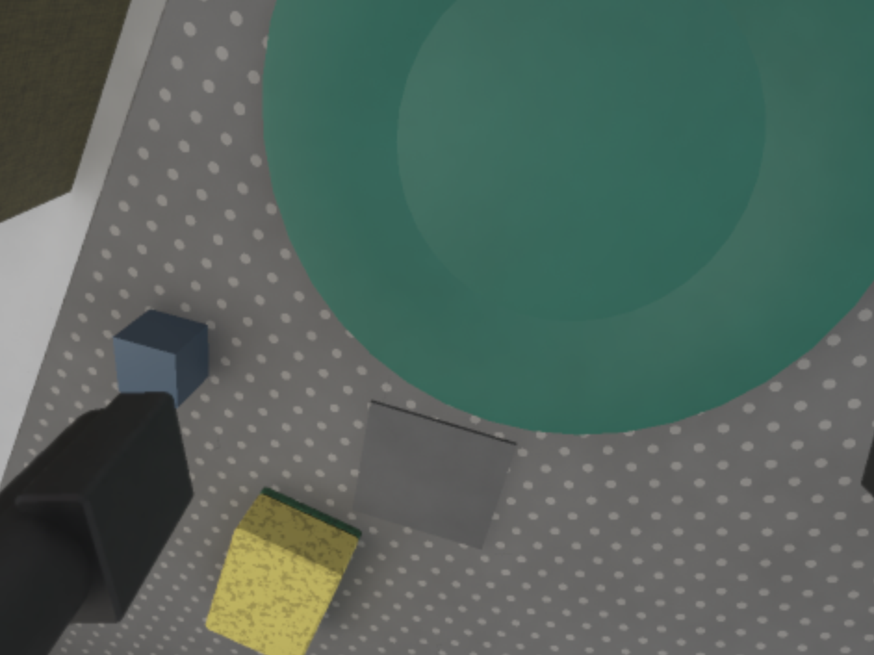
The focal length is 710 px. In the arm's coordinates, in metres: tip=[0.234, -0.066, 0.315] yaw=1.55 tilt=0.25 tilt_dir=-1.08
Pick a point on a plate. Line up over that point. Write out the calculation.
Plate: pixel (602, 141)
Going straight down, the gripper lands at: (594, 115)
Offset right in the image ≈ 0.004 m
Offset up in the image ≈ -0.010 m
Image right, in the arm's axes = (cos(yaw), sin(yaw)) = (cos(1.55), sin(1.55)) = (0.021, 1.000)
Image up, in the arm's axes = (-sin(yaw), cos(yaw)) = (-1.000, 0.021)
Move = offset right * image right + offset up * image up = 0.004 * (0.021, 1.000) + (-0.010) * (-1.000, 0.021) = (0.010, 0.004) m
Target = tip + move = (0.234, -0.066) + (0.010, 0.004) = (0.244, -0.062) m
Distance to move = sqrt(0.010^2 + 0.004^2) = 0.011 m
Lined up to begin with (within 0.02 m)? 0.011 < 0.02, so yes
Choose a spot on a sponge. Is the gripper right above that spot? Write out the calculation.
Sponge: pixel (281, 576)
Going straight down, the gripper lands at: (594, 115)
Offset right in the image ≈ -0.156 m
Offset up in the image ≈ -0.250 m
Image right, in the arm's axes = (cos(yaw), sin(yaw)) = (cos(1.55), sin(1.55)) = (0.021, 1.000)
Image up, in the arm's axes = (-sin(yaw), cos(yaw)) = (-1.000, 0.021)
Move = offset right * image right + offset up * image up = -0.156 * (0.021, 1.000) + (-0.250) * (-1.000, 0.021) = (0.247, -0.161) m
Target = tip + move = (0.234, -0.066) + (0.247, -0.161) = (0.481, -0.227) m
Distance to move = sqrt(0.247^2 + (-0.161)^2) = 0.295 m
Lined up (within 0.02 m)? 0.295 >= 0.02, so no
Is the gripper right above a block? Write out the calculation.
Block: pixel (162, 355)
Going straight down, the gripper lands at: (594, 115)
Offset right in the image ≈ -0.200 m
Offset up in the image ≈ -0.111 m
Image right, in the arm's axes = (cos(yaw), sin(yaw)) = (cos(1.55), sin(1.55)) = (0.021, 1.000)
Image up, in the arm's axes = (-sin(yaw), cos(yaw)) = (-1.000, 0.021)
Move = offset right * image right + offset up * image up = -0.200 * (0.021, 1.000) + (-0.111) * (-1.000, 0.021) = (0.107, -0.202) m
Target = tip + move = (0.234, -0.066) + (0.107, -0.202) = (0.341, -0.268) m
Distance to move = sqrt(0.107^2 + (-0.202)^2) = 0.229 m
Lined up (within 0.02 m)? 0.229 >= 0.02, so no
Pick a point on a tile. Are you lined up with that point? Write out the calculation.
Tile: pixel (431, 474)
Going straight down, the gripper lands at: (594, 115)
Offset right in the image ≈ -0.072 m
Offset up in the image ≈ -0.192 m
Image right, in the arm's axes = (cos(yaw), sin(yaw)) = (cos(1.55), sin(1.55)) = (0.021, 1.000)
Image up, in the arm's axes = (-sin(yaw), cos(yaw)) = (-1.000, 0.021)
Move = offset right * image right + offset up * image up = -0.072 * (0.021, 1.000) + (-0.192) * (-1.000, 0.021) = (0.190, -0.076) m
Target = tip + move = (0.234, -0.066) + (0.190, -0.076) = (0.424, -0.142) m
Distance to move = sqrt(0.190^2 + (-0.076)^2) = 0.205 m
Lined up (within 0.02 m)? 0.205 >= 0.02, so no
